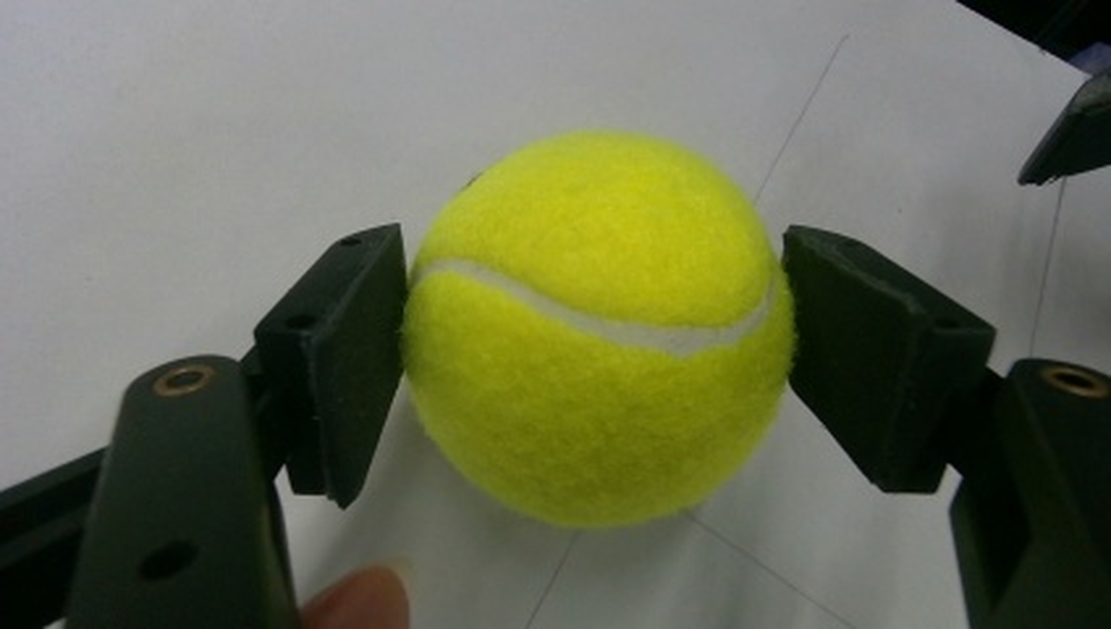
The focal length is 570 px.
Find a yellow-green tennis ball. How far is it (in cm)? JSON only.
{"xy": [598, 331], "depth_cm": 6.5}
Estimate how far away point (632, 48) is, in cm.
18.6
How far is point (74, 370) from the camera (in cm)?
11.1
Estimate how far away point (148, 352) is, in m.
0.116
